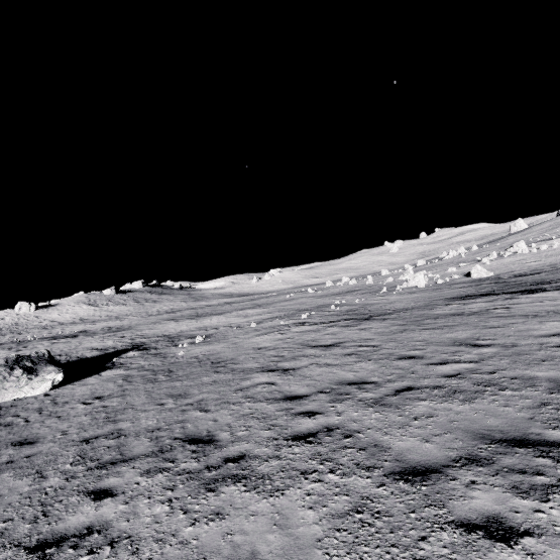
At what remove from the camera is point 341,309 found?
25.3 m

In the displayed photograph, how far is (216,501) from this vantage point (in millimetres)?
4688

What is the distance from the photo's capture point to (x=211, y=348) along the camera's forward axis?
19144 millimetres

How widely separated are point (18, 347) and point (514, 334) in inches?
1799

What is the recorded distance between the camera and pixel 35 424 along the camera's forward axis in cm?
1062

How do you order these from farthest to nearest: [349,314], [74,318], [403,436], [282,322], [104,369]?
[74,318] → [282,322] → [349,314] → [104,369] → [403,436]

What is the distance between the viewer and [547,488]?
381 centimetres

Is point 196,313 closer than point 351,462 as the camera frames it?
No

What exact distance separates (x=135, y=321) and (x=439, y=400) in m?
49.1

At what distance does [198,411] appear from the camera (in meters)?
8.70

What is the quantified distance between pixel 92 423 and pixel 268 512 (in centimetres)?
764

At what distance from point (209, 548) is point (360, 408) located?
160 inches

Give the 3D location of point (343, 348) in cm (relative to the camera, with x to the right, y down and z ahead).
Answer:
(247, 272, 1258)

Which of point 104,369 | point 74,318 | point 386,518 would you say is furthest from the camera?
point 74,318

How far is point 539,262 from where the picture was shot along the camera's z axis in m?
31.4

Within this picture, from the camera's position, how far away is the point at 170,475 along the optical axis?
5.66 metres

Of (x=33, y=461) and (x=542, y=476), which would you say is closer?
(x=542, y=476)

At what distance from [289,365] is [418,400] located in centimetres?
549

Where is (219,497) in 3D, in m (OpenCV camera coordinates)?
(-0.91, 3.27, 4.77)

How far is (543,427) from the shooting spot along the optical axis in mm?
5041

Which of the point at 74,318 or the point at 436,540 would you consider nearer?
the point at 436,540

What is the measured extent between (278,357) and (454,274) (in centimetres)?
3063

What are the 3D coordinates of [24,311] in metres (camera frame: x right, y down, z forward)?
(-54.88, 6.95, 68.83)
